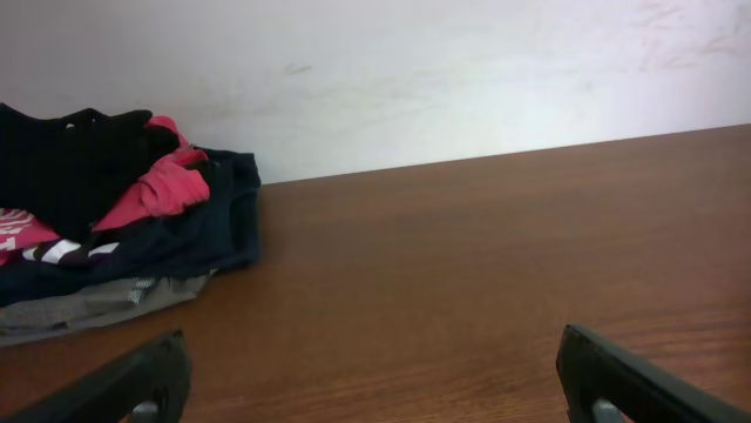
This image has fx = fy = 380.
1. What advance is still needed to bring the fingertips level with the black garment seen at (76, 156)?
28cm
2. Which way is the navy garment seen at (204, 240), left or right of the gripper jaws?
left
3. For this image, determine the depth of the navy garment seen at (204, 240).
38cm
4. Please report the left/right offset of the black garment seen at (76, 156) from the gripper.
left 29cm
